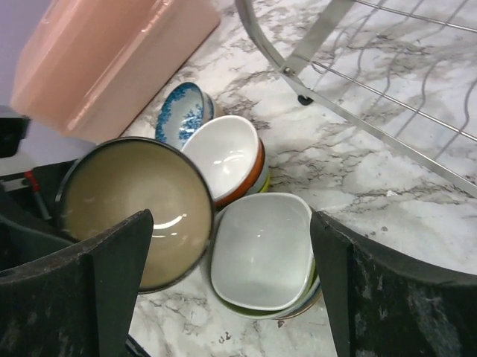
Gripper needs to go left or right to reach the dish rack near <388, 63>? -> right
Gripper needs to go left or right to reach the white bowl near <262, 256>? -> right
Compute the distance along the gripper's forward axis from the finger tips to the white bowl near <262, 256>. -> ~5.2 cm
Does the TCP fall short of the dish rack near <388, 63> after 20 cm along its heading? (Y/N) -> Y
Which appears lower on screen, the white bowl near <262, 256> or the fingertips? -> the white bowl near <262, 256>
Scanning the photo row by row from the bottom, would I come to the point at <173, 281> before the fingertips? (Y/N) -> Y
